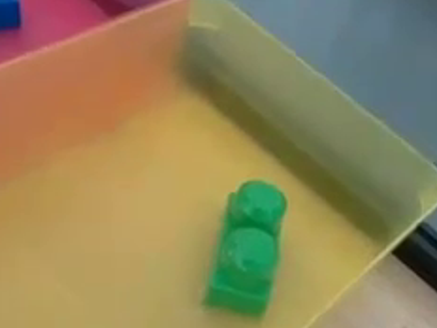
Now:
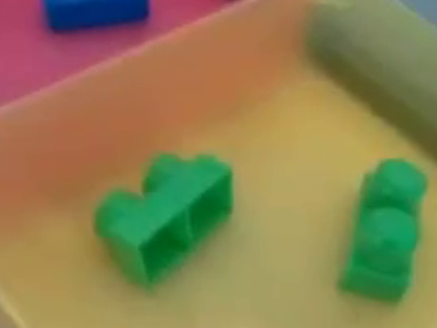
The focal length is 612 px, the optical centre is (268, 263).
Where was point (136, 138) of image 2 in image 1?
[1, 153]
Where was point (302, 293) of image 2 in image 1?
[167, 308]
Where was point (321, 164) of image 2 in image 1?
[190, 182]
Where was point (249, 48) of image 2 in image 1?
[119, 66]
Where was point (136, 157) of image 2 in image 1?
[1, 171]
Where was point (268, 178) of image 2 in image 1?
[137, 194]
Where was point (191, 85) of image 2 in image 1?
[58, 102]
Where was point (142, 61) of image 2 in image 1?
[5, 77]
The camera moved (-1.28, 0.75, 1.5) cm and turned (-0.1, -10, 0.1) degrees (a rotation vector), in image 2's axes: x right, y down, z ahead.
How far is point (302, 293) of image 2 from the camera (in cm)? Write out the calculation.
Same point in image 1: (167, 308)
Lens distortion: small
With the camera's turn undone = (167, 308) rotated by (0.1, 10, -0.1) degrees = (275, 306)
Parallax in x = 275 - 302 = -27 px
Pixels from centre = 275 - 268 = 7 px
Depth = (focal length * move right - pixels from centre * move ahead) / parallax = (612 * (-1.28) - 7 * 1.5) / (-27) = (-783.36 - 10.5) / (-27) = -793.86 / (-27) = 29.4 cm
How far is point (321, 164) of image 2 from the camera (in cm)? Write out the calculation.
Same point in image 1: (190, 182)
Lens distortion: small
With the camera's turn undone = (190, 182) rotated by (0.1, 10, -0.1) degrees = (297, 182)
Parallax in x = 297 - 321 = -24 px
Pixels from centre = 297 - 268 = 29 px
Depth = (focal length * move right - pixels from centre * move ahead) / parallax = (612 * (-1.28) - 29 * 1.5) / (-24) = (-783.36 - 43.5) / (-24) = -826.86 / (-24) = 34.5 cm
